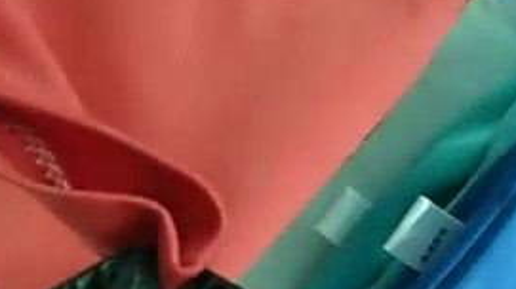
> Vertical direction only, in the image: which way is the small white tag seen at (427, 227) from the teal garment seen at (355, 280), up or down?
up
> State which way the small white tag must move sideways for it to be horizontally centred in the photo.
left
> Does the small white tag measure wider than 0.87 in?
no
